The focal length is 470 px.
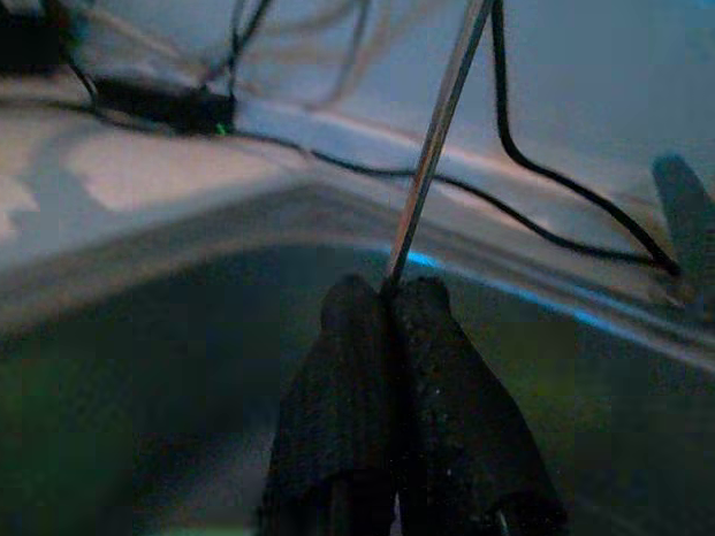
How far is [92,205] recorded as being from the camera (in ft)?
0.90

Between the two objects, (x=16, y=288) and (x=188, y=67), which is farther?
(x=188, y=67)

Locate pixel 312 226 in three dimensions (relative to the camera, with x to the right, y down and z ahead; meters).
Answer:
(-0.029, -0.027, 0.300)

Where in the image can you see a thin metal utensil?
[441,116]

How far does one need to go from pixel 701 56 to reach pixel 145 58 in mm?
481

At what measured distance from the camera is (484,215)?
0.34 m

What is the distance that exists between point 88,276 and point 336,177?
20.6 centimetres

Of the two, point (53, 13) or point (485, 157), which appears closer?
point (485, 157)

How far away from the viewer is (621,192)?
0.30m

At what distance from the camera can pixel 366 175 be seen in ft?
1.27

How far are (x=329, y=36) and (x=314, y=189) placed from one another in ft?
0.43

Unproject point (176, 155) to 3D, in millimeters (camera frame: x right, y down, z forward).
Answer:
(-144, -89, 366)

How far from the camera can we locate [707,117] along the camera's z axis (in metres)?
0.27

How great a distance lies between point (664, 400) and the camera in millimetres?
241

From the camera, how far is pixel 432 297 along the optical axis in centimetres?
8.6

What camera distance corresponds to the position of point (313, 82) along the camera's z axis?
400 millimetres

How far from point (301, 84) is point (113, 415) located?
0.30 metres

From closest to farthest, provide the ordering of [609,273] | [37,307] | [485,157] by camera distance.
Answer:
1. [37,307]
2. [609,273]
3. [485,157]
